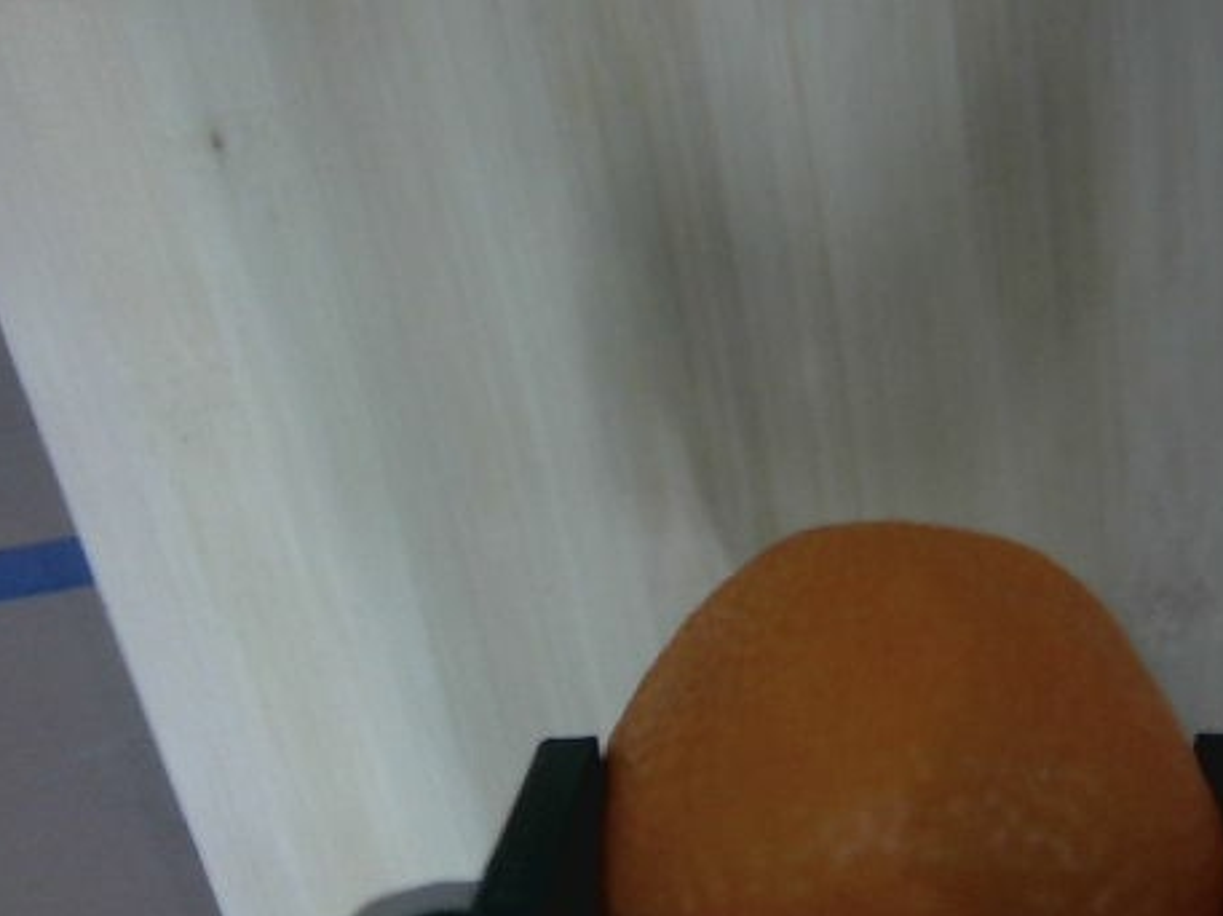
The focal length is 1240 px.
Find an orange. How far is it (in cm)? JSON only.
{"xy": [903, 761], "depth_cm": 11.3}
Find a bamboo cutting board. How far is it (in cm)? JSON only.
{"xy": [1093, 154], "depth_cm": 20.8}
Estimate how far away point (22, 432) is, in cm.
22.1
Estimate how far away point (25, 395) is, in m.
0.218
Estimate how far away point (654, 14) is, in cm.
19.8
